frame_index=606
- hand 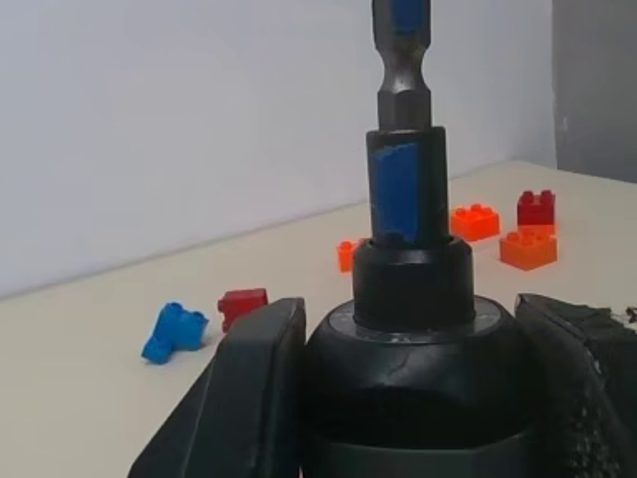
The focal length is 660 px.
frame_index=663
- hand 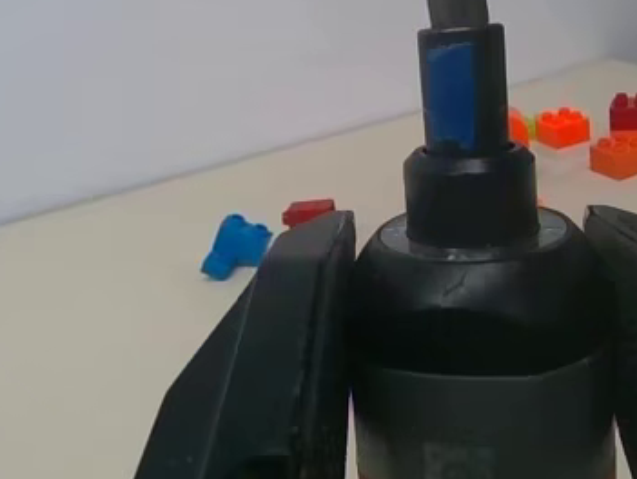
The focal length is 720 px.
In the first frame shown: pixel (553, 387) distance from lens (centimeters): 8.1
